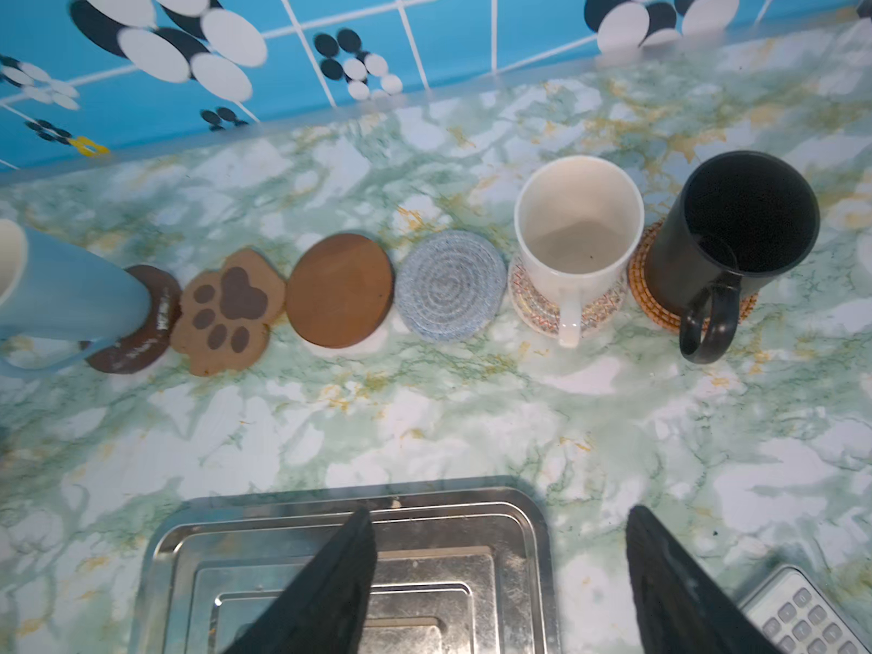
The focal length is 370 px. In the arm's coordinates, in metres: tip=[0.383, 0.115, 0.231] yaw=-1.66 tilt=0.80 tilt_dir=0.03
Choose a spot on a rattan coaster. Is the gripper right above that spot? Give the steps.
Rattan coaster: at (646, 283)
Where the gripper would land: (522, 476)
Error right in the picture: about 0.112 m
Error up in the picture: about 0.151 m
Picture right, in the arm's axes = (cos(yaw), sin(yaw)) = (cos(-1.66), sin(-1.66)) = (-0.089, -0.996)
Picture up, in the arm's axes = (-sin(yaw), cos(yaw)) = (0.996, -0.089)
Move = error right * picture right + error up * picture up = 0.112 * (-0.089, -0.996) + 0.151 * (0.996, -0.089) = (0.140, -0.125) m
Target = tip + move = (0.383, 0.115) + (0.140, -0.125) = (0.523, -0.010) m
Length of the move = sqrt(0.140^2 + (-0.125)^2) = 0.188 m
Lined up (within 0.02 m)? 0.188 >= 0.02, so no
